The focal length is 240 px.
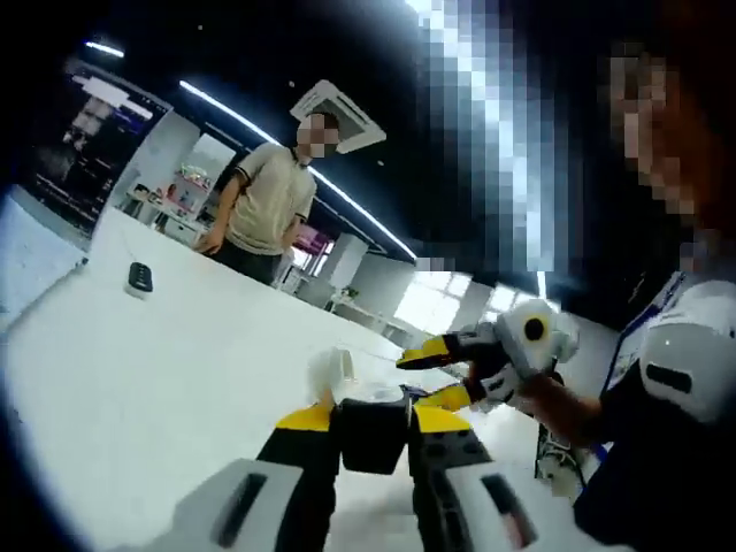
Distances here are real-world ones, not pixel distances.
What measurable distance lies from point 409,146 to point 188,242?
269.5 cm

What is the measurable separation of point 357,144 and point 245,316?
260.7 centimetres

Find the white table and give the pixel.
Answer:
(138, 380)

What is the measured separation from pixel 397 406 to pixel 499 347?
18.0cm

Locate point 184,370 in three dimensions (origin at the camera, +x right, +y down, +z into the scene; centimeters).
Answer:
(-18.4, 7.8, 17.4)

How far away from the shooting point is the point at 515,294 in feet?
14.563

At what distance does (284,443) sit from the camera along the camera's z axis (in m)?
0.069

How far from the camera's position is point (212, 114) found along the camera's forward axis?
2742 millimetres

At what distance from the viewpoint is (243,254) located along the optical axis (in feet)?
3.475

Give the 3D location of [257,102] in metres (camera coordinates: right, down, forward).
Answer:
(-1.526, -2.478, 2.188)

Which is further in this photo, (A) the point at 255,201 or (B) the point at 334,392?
(A) the point at 255,201

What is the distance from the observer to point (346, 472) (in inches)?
6.61

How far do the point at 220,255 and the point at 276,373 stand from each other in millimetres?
988

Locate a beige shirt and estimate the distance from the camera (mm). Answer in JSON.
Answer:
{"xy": [270, 196], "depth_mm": 1001}

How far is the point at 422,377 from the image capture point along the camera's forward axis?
2.488ft

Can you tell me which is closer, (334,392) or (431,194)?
(334,392)

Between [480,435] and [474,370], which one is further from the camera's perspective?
[480,435]

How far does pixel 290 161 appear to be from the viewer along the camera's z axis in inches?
40.62

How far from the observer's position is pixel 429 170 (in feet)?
8.522
